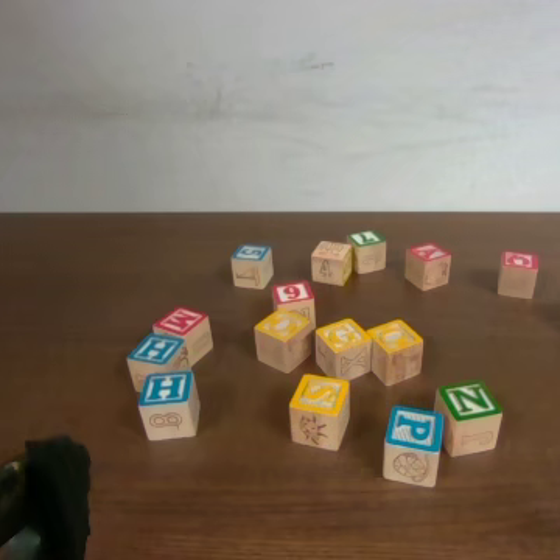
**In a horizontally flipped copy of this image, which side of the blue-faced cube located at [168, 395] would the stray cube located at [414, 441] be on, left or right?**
left

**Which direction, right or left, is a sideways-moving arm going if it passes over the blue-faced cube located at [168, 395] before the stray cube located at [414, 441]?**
right

